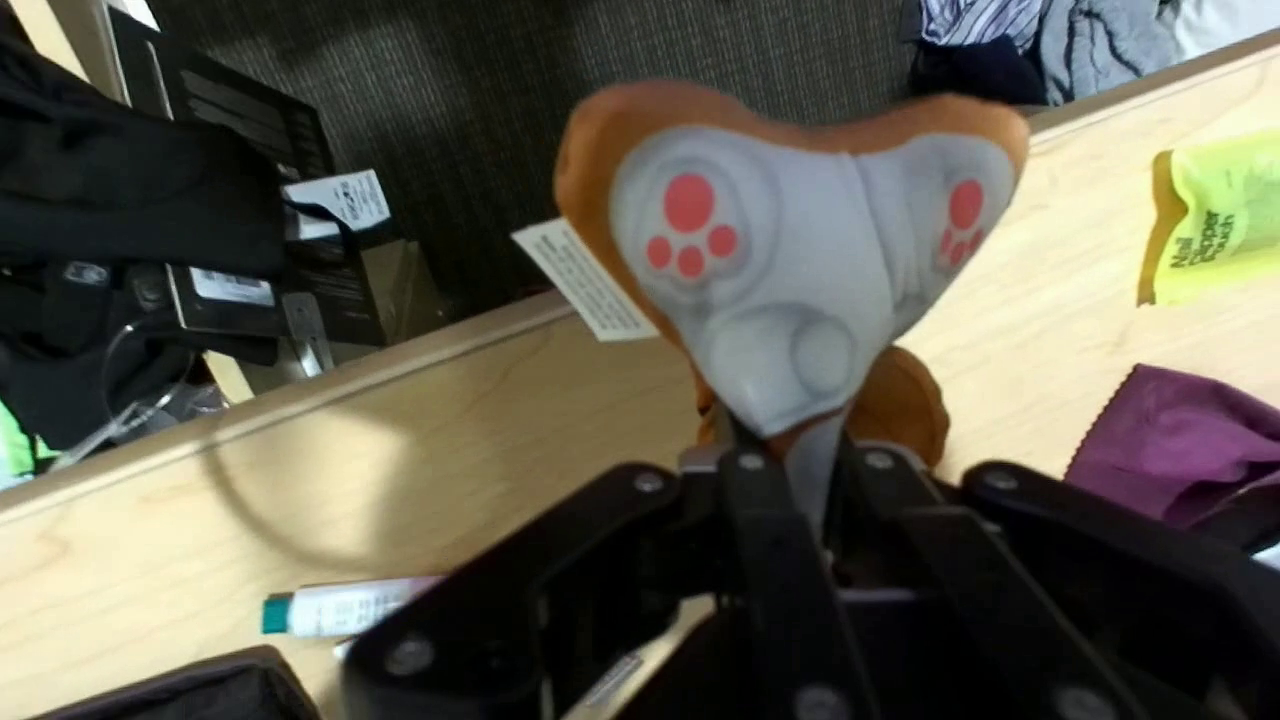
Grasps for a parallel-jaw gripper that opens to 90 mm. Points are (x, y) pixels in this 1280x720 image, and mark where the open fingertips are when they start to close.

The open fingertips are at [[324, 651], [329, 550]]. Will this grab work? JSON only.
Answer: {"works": true}

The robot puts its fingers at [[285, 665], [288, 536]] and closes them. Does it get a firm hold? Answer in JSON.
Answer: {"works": false, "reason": "blocked"}

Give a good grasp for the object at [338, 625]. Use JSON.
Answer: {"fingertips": [[327, 644], [331, 557]]}

